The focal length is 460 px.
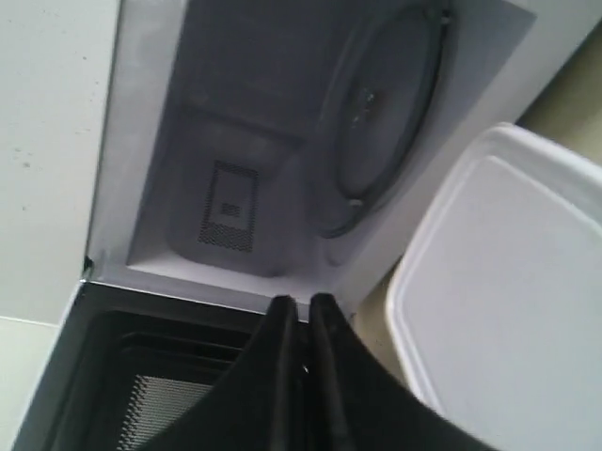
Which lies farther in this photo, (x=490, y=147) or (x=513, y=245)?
(x=490, y=147)

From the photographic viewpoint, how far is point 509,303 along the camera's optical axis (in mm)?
199

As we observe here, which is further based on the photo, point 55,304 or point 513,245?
point 55,304

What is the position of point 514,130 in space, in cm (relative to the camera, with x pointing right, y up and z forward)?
(10.4, 3.7, 22.6)

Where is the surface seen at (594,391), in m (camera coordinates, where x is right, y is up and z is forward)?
(0.096, -0.060, 0.151)

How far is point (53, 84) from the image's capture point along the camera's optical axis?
58.2cm

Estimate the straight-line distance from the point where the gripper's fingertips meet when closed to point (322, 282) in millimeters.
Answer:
328

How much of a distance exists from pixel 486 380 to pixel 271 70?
0.471 m

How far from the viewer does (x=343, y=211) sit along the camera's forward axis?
0.429 m

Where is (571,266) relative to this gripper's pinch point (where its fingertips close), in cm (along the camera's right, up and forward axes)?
(9.9, 1.1, 5.4)

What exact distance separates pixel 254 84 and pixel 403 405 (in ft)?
1.845

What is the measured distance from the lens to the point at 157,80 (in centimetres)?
26.4

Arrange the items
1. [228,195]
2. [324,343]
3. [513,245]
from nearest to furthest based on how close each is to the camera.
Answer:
[324,343] < [513,245] < [228,195]

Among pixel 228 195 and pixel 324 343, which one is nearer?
pixel 324 343

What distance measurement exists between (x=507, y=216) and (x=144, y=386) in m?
0.280

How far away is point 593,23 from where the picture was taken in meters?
0.249

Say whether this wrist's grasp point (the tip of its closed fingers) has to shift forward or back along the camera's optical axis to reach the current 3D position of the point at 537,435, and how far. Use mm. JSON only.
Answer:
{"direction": "forward", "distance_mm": 47}

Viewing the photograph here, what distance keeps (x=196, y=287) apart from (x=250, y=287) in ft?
0.159

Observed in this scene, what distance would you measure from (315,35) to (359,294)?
31.6cm

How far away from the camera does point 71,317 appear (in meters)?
0.355

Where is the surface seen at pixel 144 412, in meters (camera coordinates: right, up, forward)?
(-0.111, -0.148, 0.336)

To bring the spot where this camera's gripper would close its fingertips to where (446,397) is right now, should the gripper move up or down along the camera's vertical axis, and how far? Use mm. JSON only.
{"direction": "down", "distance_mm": 57}

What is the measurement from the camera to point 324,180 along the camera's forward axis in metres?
0.506

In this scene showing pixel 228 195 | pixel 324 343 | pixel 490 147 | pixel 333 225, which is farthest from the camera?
pixel 228 195

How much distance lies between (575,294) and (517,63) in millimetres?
151

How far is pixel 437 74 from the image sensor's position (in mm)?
339

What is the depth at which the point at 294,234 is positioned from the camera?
19.68 inches
